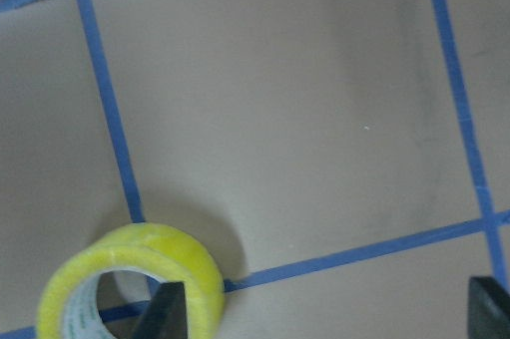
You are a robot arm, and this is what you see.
### whats the distance to the roll at x=133, y=296 from the gripper fingers
[A] 232 millimetres
[B] 143 millimetres
A

